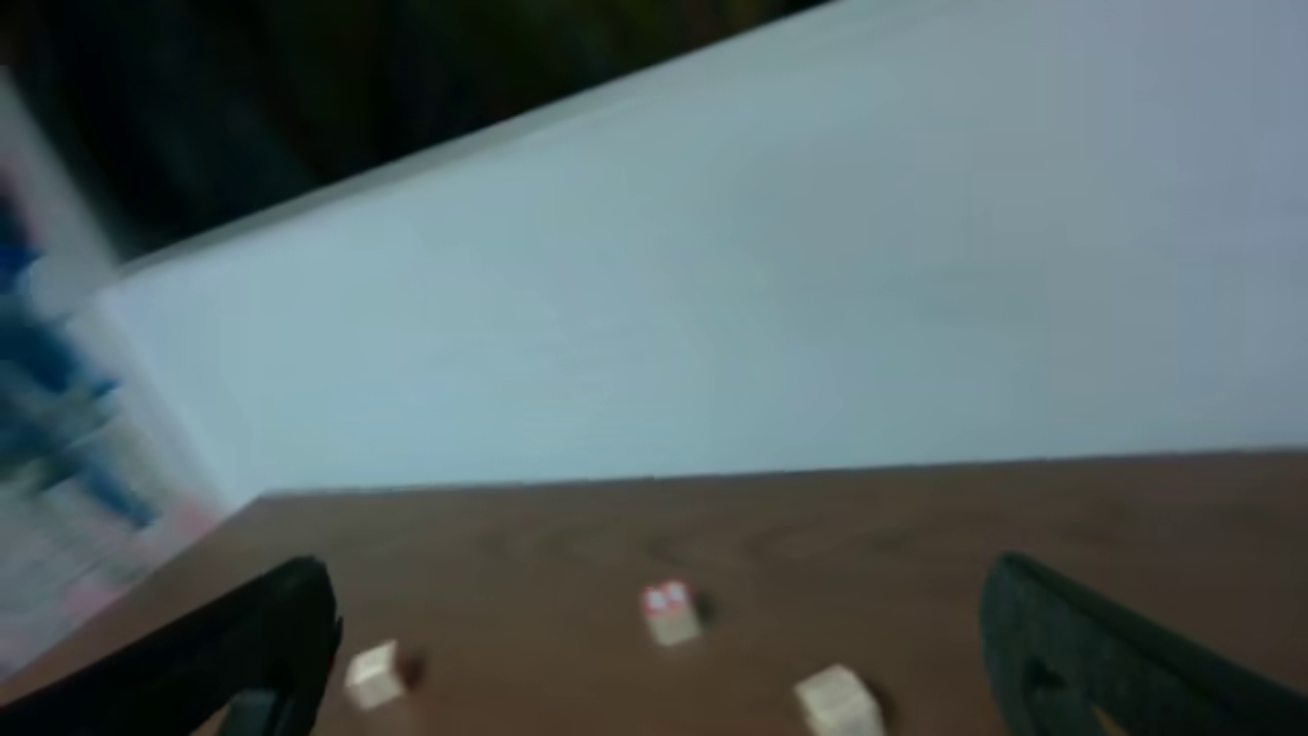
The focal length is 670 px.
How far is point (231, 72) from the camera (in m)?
0.803
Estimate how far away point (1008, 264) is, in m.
0.495
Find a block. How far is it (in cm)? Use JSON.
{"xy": [665, 600], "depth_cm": 48.1}
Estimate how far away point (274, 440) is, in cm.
101.5
